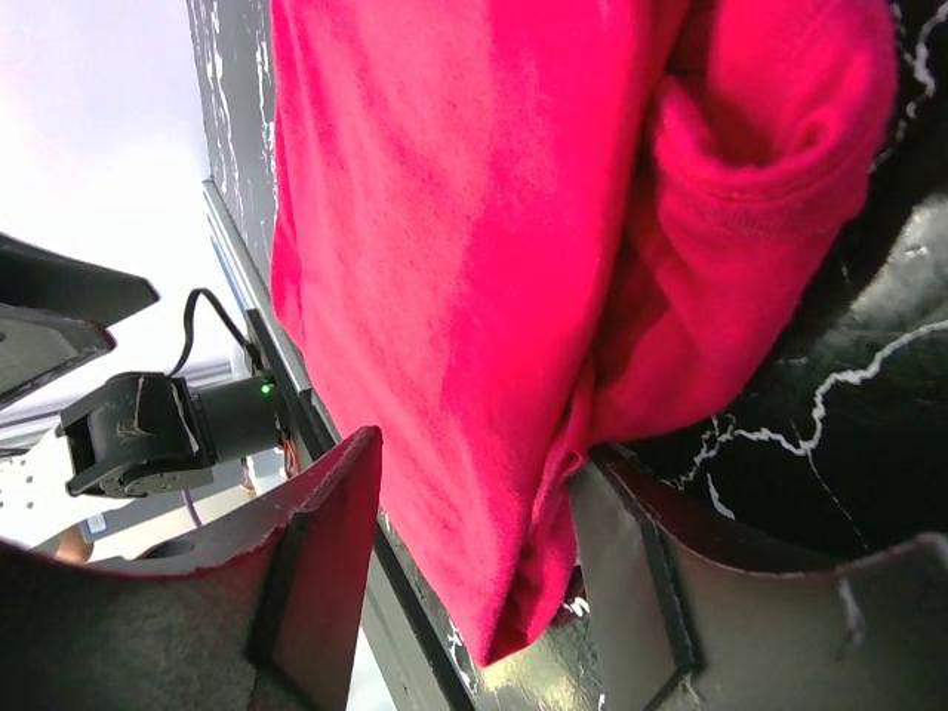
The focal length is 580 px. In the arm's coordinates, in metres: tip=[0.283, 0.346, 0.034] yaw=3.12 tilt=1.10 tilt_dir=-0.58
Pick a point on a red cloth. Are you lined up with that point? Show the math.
Red cloth: at (468, 304)
Spot straight below the gripper: (473, 437)
Offset right in the picture ≈ 0.007 m
Offset up in the picture ≈ 0.038 m
Picture right, in the arm's axes = (cos(yaw), sin(yaw)) = (cos(3.12), sin(3.12)) = (-1.000, 0.022)
Picture up, in the arm's axes = (-sin(yaw), cos(yaw)) = (-0.022, -1.000)
Move = offset right · picture right + offset up · picture up = 0.007 · (-1.000, 0.022) + 0.038 · (-0.022, -1.000) = (-0.008, -0.038) m
Target = tip + move = (0.283, 0.346) + (-0.008, -0.038) = (0.275, 0.308) m
Distance to move = √((-0.008)² + (-0.038)²) = 0.039 m
Lined up (within 0.02 m)? 0.039 ≥ 0.02, so no
